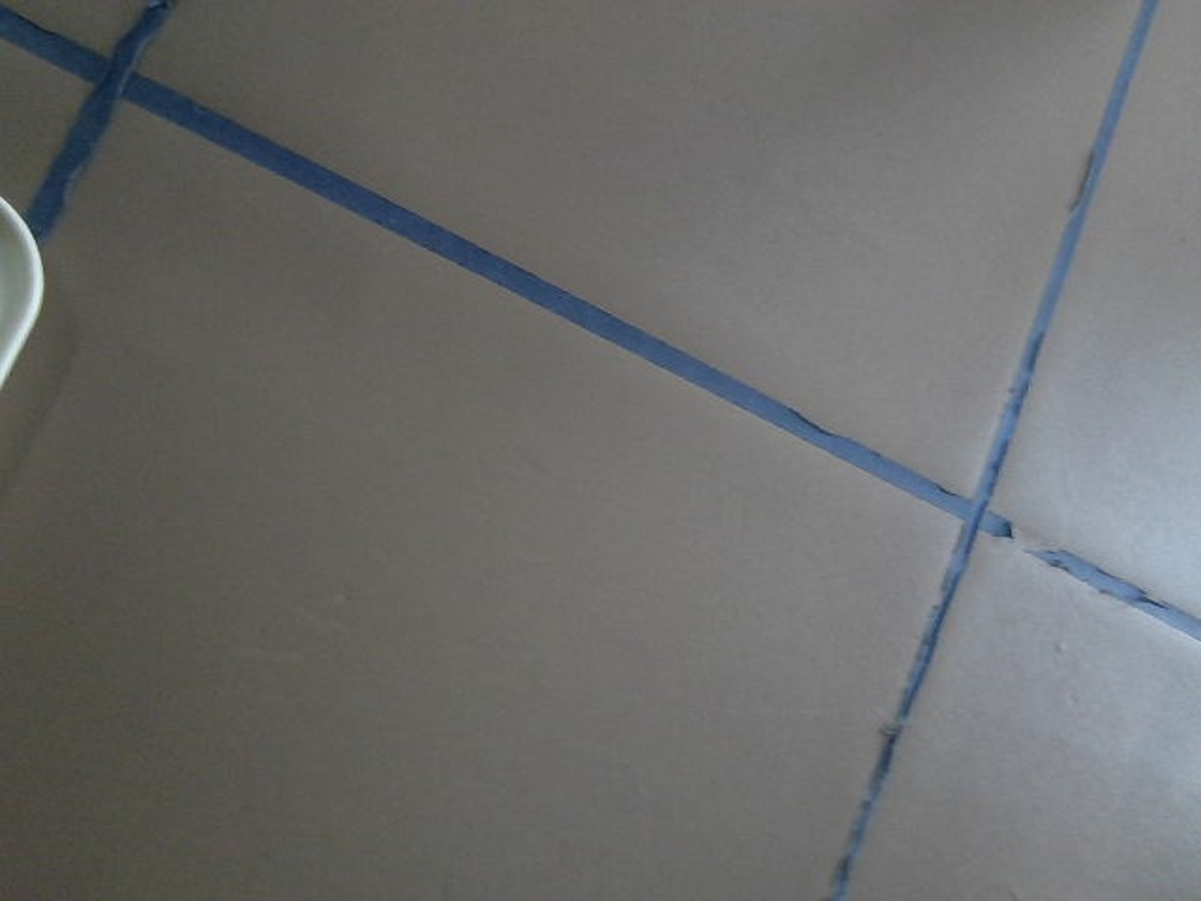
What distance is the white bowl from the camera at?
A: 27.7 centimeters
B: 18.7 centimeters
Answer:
A
